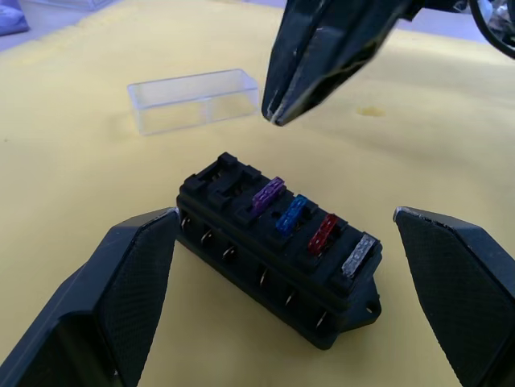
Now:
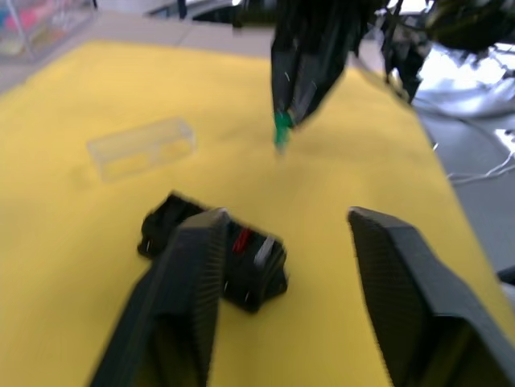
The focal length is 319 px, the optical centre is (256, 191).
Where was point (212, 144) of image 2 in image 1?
hidden
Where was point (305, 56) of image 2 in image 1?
moved
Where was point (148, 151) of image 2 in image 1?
[200, 104]
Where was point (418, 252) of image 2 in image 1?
on the gripper
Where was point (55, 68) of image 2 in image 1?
[111, 12]
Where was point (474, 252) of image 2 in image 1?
out of view
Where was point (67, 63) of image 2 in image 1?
[125, 8]
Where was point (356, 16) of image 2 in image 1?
moved
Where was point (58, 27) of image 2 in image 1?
out of view
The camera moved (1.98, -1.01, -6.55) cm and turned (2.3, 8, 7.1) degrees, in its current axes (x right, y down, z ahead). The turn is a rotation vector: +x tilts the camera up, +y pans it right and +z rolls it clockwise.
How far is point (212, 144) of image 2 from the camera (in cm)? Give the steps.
Same point in image 1: hidden, so can't triangulate
Depth ≈ 31.8 cm
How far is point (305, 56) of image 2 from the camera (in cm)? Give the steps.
Same point in image 1: it moved, so can't triangulate
Depth ≈ 14.0 cm
